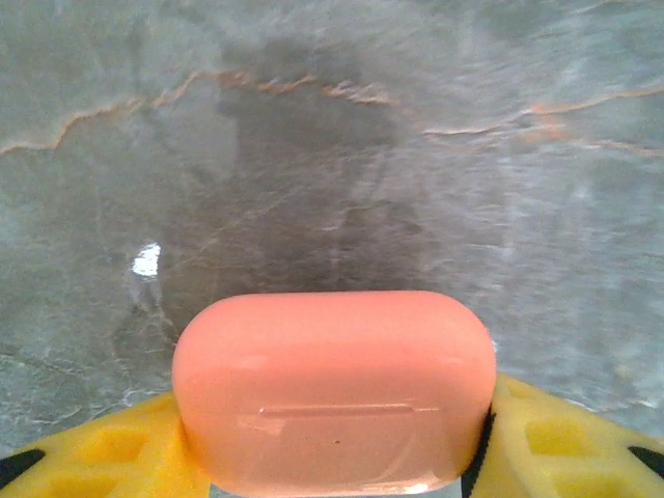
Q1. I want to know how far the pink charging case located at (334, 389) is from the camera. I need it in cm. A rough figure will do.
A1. about 7 centimeters

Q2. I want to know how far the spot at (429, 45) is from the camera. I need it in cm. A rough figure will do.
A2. about 9 centimeters

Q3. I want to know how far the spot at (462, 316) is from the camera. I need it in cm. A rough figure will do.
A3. about 7 centimeters

